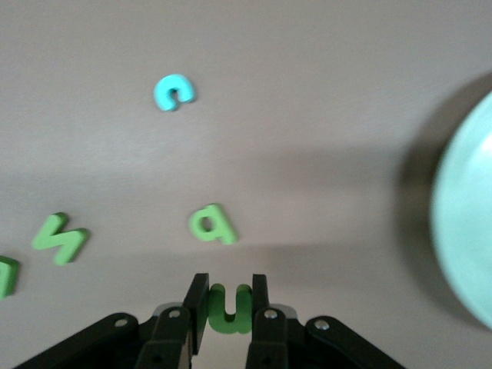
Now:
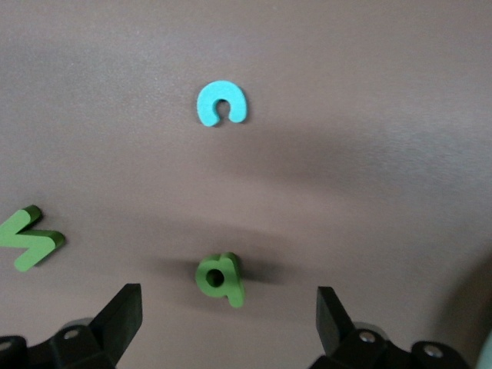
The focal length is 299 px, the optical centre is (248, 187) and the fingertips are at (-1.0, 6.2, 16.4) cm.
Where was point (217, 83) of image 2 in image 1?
[167, 77]
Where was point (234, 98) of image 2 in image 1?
[182, 86]
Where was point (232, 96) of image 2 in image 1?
[181, 84]
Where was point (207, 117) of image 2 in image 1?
[165, 104]
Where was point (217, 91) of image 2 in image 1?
[169, 83]
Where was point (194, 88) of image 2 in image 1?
[151, 85]
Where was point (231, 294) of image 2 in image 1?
[223, 233]
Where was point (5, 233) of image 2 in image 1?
[42, 237]
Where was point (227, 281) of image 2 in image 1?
[216, 224]
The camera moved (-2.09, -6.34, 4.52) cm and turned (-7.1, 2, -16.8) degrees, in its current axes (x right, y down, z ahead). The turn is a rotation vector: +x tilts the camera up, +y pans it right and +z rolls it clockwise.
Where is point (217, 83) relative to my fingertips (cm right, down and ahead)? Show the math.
Same point in image 1: (167, 77)
Lens distortion: small
Without the rotation = (167, 77) rotated by (7.1, -2, 16.8) degrees = (194, 10)
Shift in y = 10 - 83 = -73 px
Pixels from centre = 10 - 187 = -177 px
Depth = (focal length · move down - pixels from centre · move ahead) / shift = (299 · (-6.34) - (-177) · 4.52) / (-73) = (-1895.66 - (-800.04)) / (-73) = -1095.62 / (-73) = 15.0 cm
Right of the camera = (x - centre x) · depth / focal length = (217 - 248) · 15.0 / 299 = -1.6 cm
Down from the camera = (y - centre y) · depth / focal length = (83 - 187) · 15.0 / 299 = -5.2 cm
Offset = (right, down, depth) - fingertips = (-1.6, -5.2, 15.0) - (-1.0, 6.2, 16.4) = (-0.6, -11.4, -1.4) cm
Would the fingertips close on that exact spot? no
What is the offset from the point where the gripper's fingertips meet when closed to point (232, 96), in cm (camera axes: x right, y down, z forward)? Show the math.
Same point in image 1: (181, 84)
Lens distortion: small
Without the rotation = (181, 84) rotated by (7.1, -2, 16.8) degrees = (206, 22)
Shift in y = 22 - 96 = -74 px
Pixels from centre = 22 - 187 = -165 px
Depth = (focal length · move down - pixels from centre · move ahead) / shift = (299 · (-6.34) - (-165) · 4.52) / (-74) = (-1895.66 - (-745.8)) / (-74) = -1149.86 / (-74) = 15.5 cm
Right of the camera = (x - centre x) · depth / focal length = (232 - 248) · 15.5 / 299 = -0.8 cm
Down from the camera = (y - centre y) · depth / focal length = (96 - 187) · 15.5 / 299 = -4.7 cm
Offset = (right, down, depth) - fingertips = (-0.8, -4.7, 15.5) - (-1.0, 6.2, 16.4) = (0.2, -10.9, -0.9) cm
Would the fingertips close on that exact spot? no
